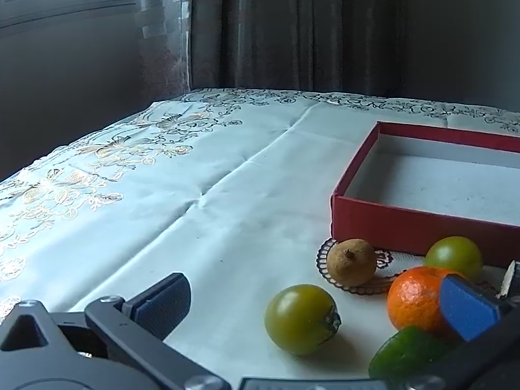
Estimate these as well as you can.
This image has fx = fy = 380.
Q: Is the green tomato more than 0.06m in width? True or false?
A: False.
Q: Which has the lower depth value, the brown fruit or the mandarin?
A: The mandarin.
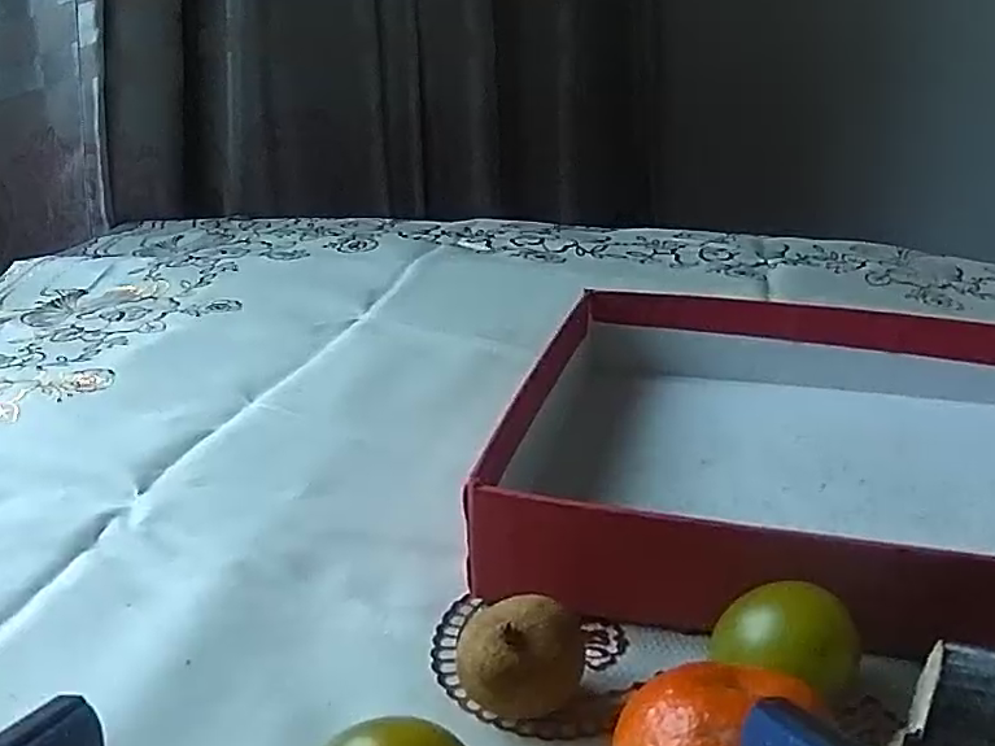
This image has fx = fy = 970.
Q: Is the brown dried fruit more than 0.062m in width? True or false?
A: False.
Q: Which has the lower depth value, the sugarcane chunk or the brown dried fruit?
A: The sugarcane chunk.
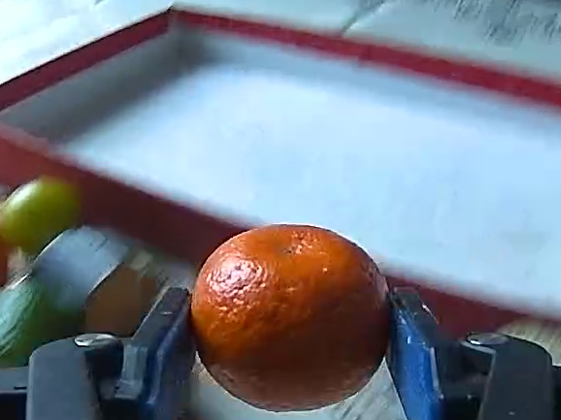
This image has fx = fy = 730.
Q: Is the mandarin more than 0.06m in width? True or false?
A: False.
